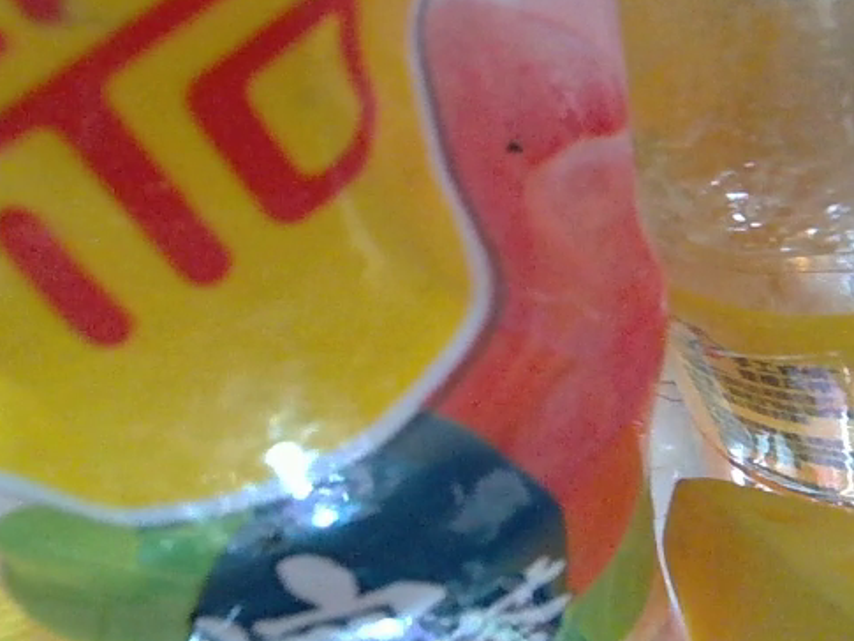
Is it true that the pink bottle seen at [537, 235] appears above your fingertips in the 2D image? Yes.
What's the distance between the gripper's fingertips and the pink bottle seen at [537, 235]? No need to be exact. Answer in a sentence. The pink bottle seen at [537, 235] lies roughly 6 cm from the fingertips.
